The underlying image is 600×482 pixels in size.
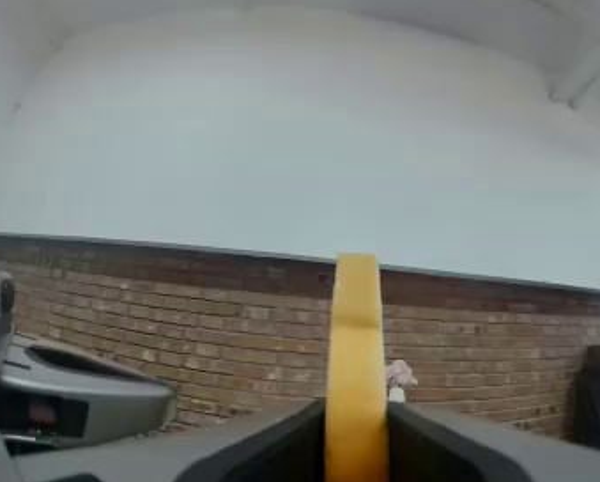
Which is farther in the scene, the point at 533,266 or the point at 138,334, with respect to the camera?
the point at 138,334

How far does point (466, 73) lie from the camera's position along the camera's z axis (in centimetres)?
126.2

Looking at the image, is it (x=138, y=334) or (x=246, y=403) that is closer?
(x=246, y=403)

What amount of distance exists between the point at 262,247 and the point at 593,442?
5.813ft

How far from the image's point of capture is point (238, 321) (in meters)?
1.06

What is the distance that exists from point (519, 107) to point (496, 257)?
1.03 meters

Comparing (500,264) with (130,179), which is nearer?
(500,264)

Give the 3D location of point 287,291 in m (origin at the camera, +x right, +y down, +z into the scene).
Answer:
(-0.054, 0.202, 1.083)

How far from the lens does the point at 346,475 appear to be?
77 mm

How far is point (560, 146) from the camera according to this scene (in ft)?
3.53

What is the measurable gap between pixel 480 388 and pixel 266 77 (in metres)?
1.79

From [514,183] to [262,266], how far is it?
4.048 ft

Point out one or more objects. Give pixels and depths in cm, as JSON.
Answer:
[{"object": "slice", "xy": [354, 410], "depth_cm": 8.7}]

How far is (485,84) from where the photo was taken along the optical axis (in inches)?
48.61

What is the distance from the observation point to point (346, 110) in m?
1.19

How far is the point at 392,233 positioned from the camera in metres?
0.98

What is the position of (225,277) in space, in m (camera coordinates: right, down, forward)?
(-0.311, 0.146, 1.125)

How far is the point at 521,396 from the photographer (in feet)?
2.68
